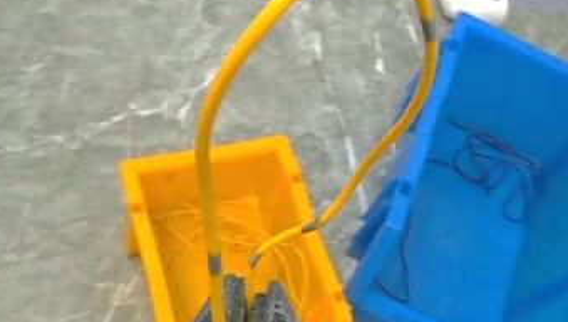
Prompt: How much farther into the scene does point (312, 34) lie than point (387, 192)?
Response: 15.8 centimeters

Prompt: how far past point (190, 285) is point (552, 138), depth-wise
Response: 9.8 centimeters

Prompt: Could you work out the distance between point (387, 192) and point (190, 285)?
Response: 15.8 centimeters

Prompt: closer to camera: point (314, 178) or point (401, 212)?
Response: point (401, 212)

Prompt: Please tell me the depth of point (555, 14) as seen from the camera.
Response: 76.1 centimeters

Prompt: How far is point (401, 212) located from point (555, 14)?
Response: 40.2 centimeters

